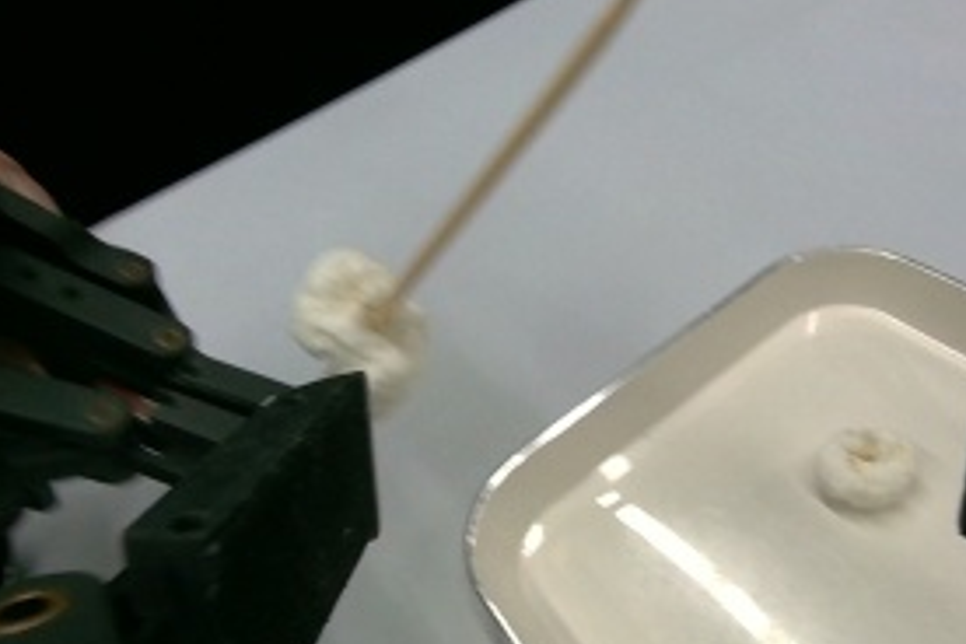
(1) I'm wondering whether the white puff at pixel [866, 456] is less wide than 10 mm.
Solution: No
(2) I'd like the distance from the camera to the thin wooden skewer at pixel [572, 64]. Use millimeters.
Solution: Estimated at 382 mm.
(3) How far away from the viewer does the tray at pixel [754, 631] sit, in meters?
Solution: Close to 0.174 m.
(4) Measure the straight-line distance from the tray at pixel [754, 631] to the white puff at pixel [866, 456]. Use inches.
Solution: That's roughly 2.0 in.
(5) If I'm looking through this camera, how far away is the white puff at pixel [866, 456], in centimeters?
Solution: Roughly 18.4 cm.
